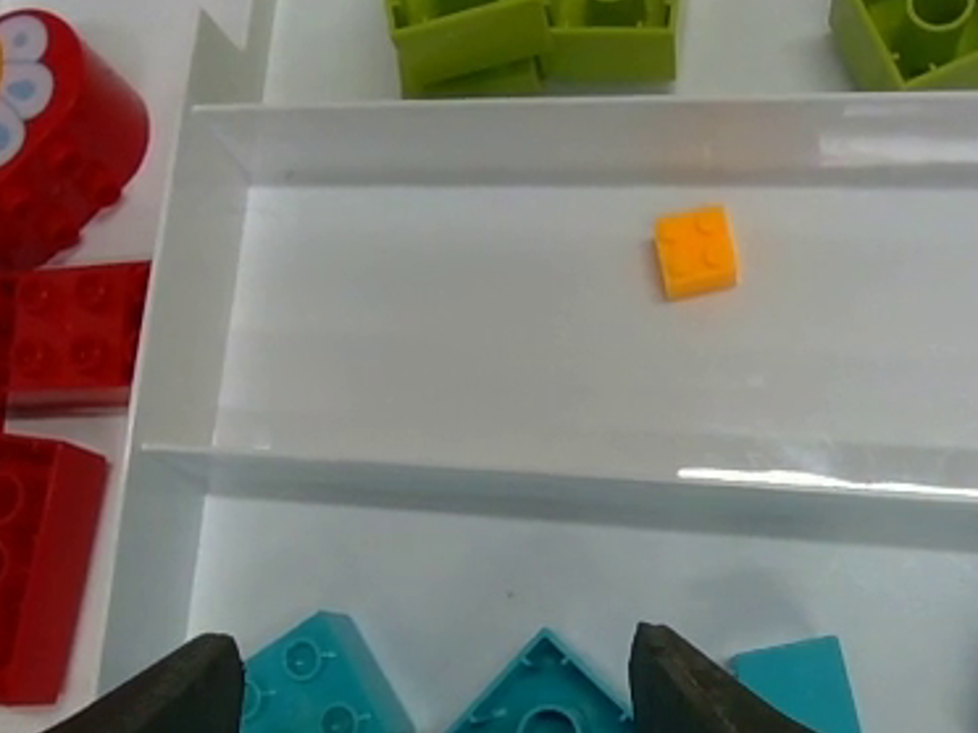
> Where along the depth axis is the small square orange brick, counting from the camera? (Unit: millimetres)
229 mm.
> To grasp the small square orange brick, what opening width is needed? (Unit: millimetres)
I'd put it at 17 mm.
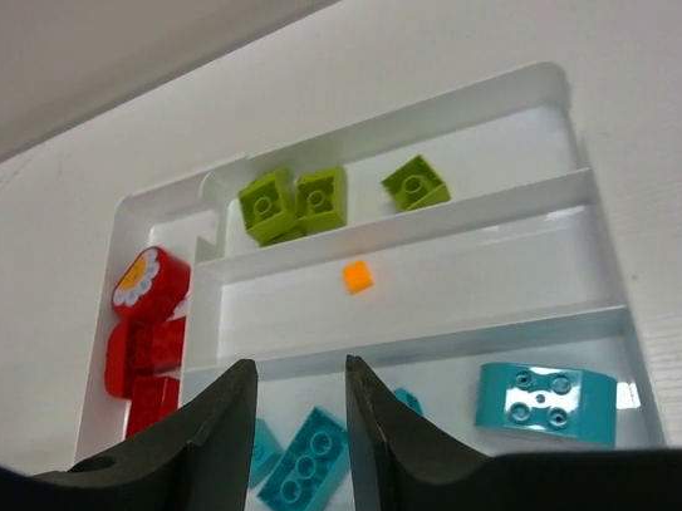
> Where along the depth axis is the small orange square, counting from the camera? (Unit: millimetres)
327 mm.
> To grasp the large teal curved brick seen at 564,402, what opening width is needed? (Unit: millimetres)
I'd put it at 29 mm.
